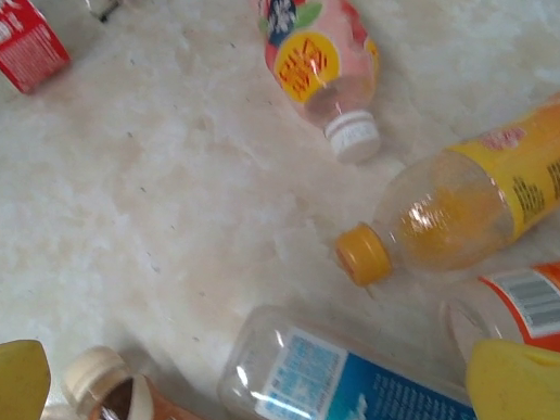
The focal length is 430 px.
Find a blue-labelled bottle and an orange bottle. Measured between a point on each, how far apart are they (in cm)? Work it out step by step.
Blue-labelled bottle: at (353, 391), depth ~ 18.0 cm
Orange bottle: at (494, 190), depth ~ 21.2 cm
Offset in the image plane ~ 11.6 cm
Depth offset = 21.2 - 18.0 = 3.2 cm
Distance = sqrt(offset in the image plane**2 + depth offset**2) = sqrt(11.6**2 + 3.2**2) = 12.0 cm
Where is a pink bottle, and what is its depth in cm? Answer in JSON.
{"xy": [309, 43], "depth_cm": 25.6}
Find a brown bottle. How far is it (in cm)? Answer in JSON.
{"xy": [125, 418], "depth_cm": 20.0}
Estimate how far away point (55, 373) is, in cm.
24.7
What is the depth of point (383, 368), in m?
0.186
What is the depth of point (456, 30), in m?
0.332
